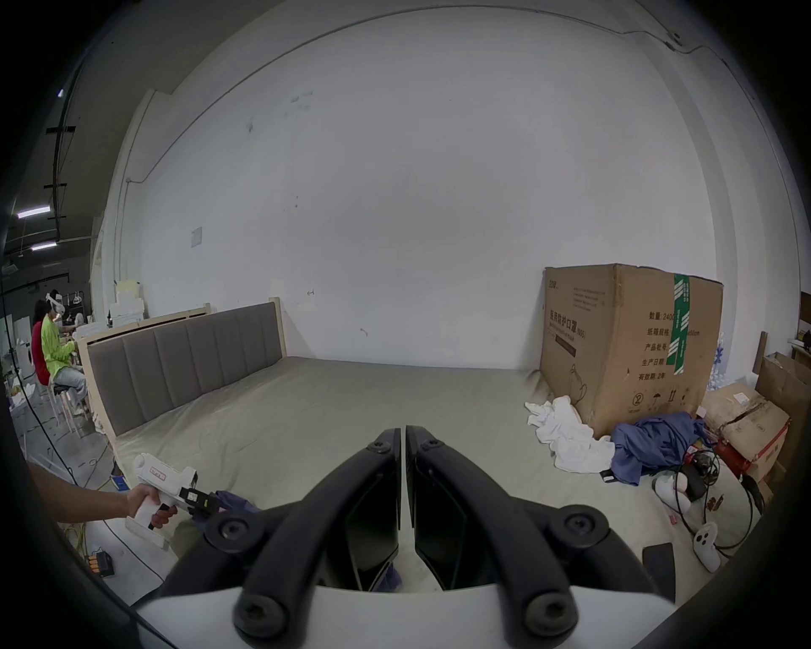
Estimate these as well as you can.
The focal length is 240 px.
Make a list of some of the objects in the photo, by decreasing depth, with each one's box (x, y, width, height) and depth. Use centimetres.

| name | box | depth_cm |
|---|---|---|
| white cloth | [525, 395, 90, 78] | 55.3 |
| dark blue cloth | [192, 491, 68, 40] | 33.9 |

